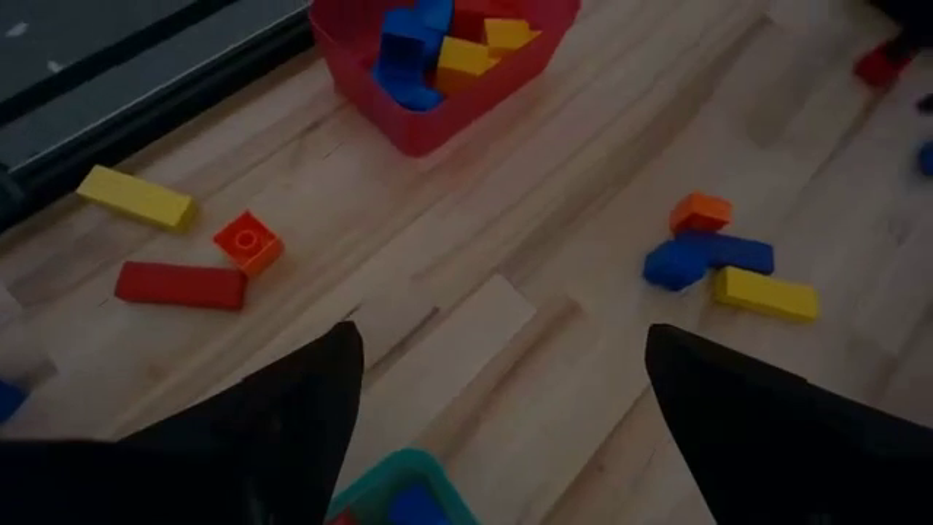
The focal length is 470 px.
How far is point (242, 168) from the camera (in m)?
0.357
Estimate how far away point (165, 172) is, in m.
0.347
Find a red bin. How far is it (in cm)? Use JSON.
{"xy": [344, 56], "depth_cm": 32.7}
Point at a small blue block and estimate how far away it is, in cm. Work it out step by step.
Location: (675, 263)
Edge pixels: (667, 287), (682, 245)
Size in pixels = √((682 - 667)² + (287 - 245)²) = 45 px
Physical size ≈ 3.4 cm
Distance from the camera = focal length · physical size / size in pixels = 470 · 3.4 / 45 = 35.5 cm
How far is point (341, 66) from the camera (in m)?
0.345
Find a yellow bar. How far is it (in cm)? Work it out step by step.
Location: (121, 191)
Edge pixels: (85, 179), (192, 217)
Size in pixels = √((192 - 85)² + (217 - 179)²) = 114 px
Physical size ≈ 7.6 cm
Distance from the camera = focal length · physical size / size in pixels = 470 · 7.6 / 114 = 31.3 cm
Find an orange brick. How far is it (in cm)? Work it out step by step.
Location: (701, 212)
Edge pixels: (699, 192), (701, 229)
Size in pixels = √((701 - 699)² + (229 - 192)²) = 37 px
Physical size ≈ 2.8 cm
Distance from the camera = focal length · physical size / size in pixels = 470 · 2.8 / 37 = 35.6 cm
